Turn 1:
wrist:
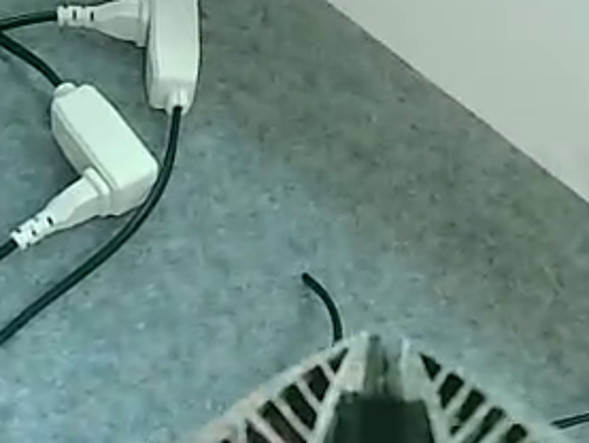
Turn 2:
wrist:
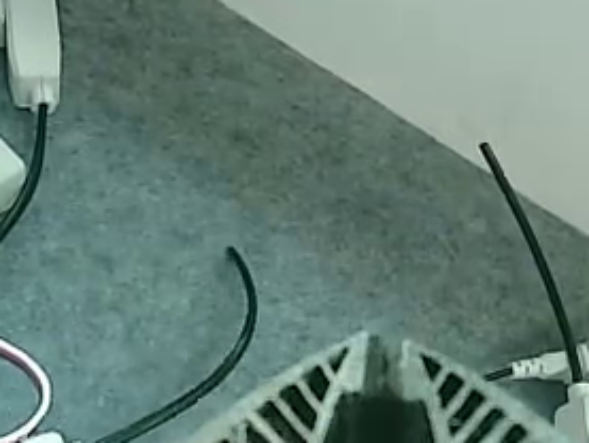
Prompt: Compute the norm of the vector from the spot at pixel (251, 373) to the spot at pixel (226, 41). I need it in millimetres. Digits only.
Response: 180

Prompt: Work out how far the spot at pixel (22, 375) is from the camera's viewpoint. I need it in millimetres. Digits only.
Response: 394

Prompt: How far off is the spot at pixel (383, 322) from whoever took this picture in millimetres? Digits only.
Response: 451

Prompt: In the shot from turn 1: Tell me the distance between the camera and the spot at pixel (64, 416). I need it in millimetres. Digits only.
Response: 381

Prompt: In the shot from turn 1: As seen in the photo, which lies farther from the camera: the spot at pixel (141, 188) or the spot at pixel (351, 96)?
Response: spot at pixel (351, 96)

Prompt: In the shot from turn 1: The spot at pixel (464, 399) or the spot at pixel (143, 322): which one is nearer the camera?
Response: spot at pixel (464, 399)

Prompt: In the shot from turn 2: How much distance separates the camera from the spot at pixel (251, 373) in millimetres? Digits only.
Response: 420

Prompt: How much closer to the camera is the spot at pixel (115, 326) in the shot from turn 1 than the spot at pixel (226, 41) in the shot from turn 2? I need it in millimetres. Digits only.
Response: 103

